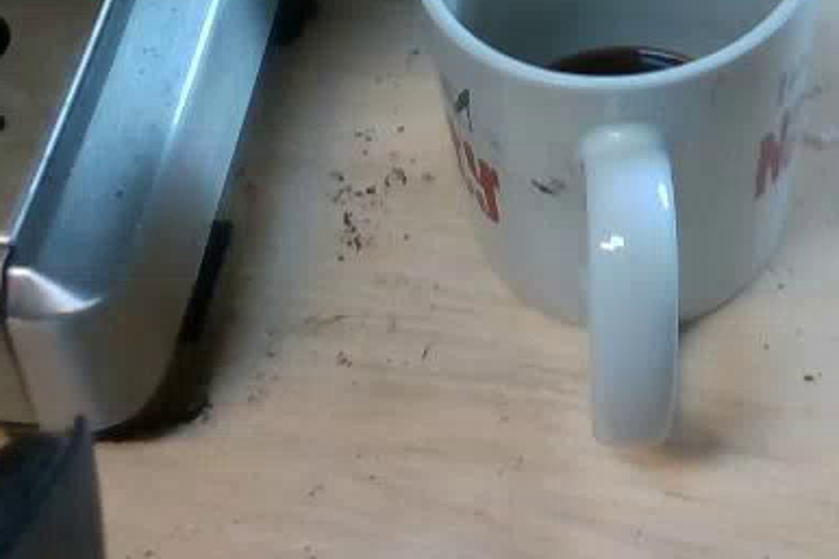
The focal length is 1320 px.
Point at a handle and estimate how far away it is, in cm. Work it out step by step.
Location: (631, 199)
Edge pixels: (626, 124), (640, 441)
Size in the image = √((640 − 626)² + (441 − 124)²) = 317 px
Real size ≈ 6.5 cm
Distance = focal length × real size / size in the image = 1320 × 6.5 / 317 = 27.1 cm
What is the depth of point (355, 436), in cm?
31.5
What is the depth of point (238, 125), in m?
0.344
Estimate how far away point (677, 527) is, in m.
0.294
